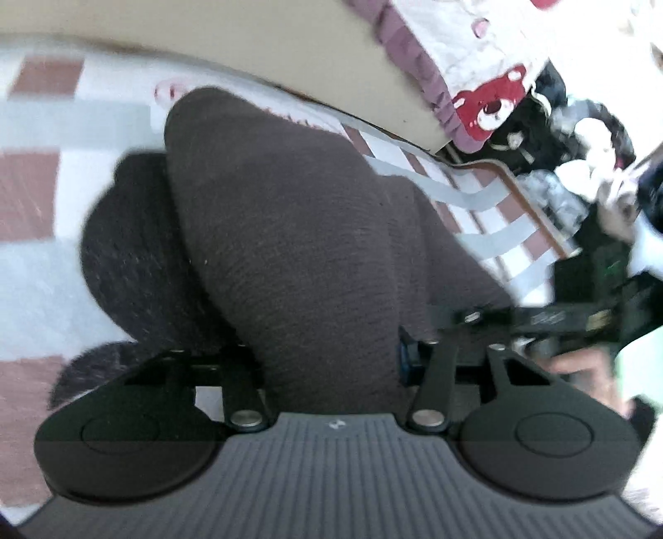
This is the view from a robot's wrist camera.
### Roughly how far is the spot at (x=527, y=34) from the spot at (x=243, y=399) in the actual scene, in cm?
From the spot at (x=527, y=34) to the spot at (x=243, y=399) it is 70.7 centimetres.

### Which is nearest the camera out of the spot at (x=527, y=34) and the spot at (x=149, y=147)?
Measured from the camera, the closer of the spot at (x=527, y=34) and the spot at (x=149, y=147) is the spot at (x=149, y=147).

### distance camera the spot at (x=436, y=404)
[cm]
The camera is separated from the spot at (x=436, y=404) by 6.7 centimetres.

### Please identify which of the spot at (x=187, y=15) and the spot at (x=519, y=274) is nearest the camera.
Checking the spot at (x=187, y=15) against the spot at (x=519, y=274), the one with less depth is the spot at (x=187, y=15).

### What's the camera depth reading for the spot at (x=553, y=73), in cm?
The spot at (x=553, y=73) appears at a camera distance of 70.2 centimetres.

